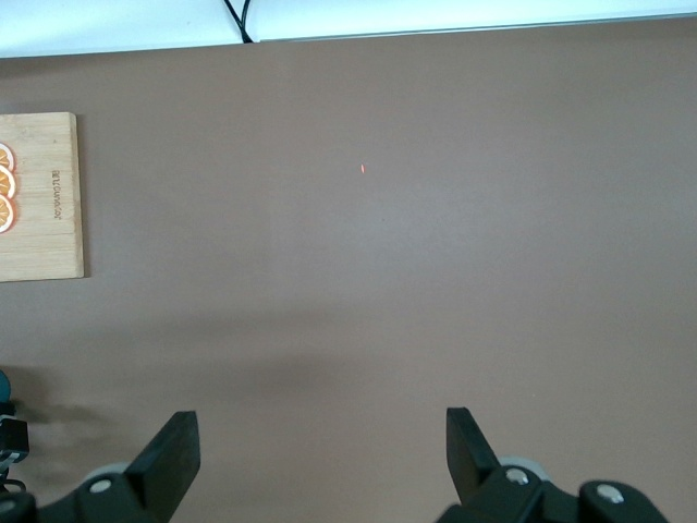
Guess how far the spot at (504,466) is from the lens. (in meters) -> 0.114
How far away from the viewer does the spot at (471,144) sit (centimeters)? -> 60.7
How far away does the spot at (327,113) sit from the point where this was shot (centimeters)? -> 60.7
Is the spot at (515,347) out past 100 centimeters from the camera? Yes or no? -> No
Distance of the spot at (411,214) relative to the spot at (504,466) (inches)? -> 20.2
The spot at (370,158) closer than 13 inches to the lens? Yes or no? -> No
